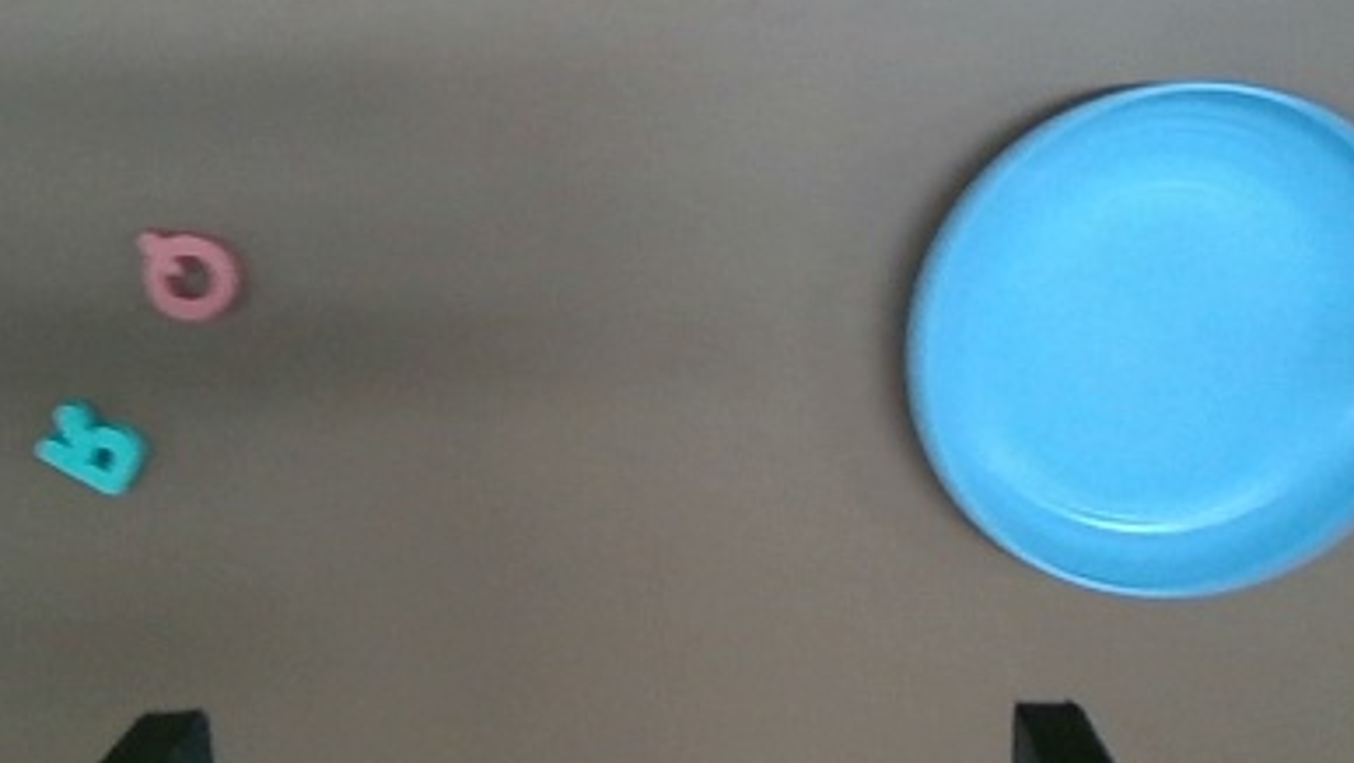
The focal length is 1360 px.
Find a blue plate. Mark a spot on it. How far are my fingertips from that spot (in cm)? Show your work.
Where the fingertips would meet: pixel (619, 726), depth: about 16.4 cm
Blue plate: pixel (1184, 306), depth: about 51.2 cm
Forward = object depth - fingertip depth = 51.2 - 16.4 = 34.8 cm
Right of the fingertips: about 19.1 cm
Down from the fingertips: about -3.2 cm
Total distance = sqrt(forward^2 + right^2 + down^2) = sqrt(34.8^2 + 19.1^2 + (-3.2)^2) = 39.8 cm
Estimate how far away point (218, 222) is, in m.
0.504
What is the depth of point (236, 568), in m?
0.535
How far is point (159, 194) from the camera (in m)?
0.501
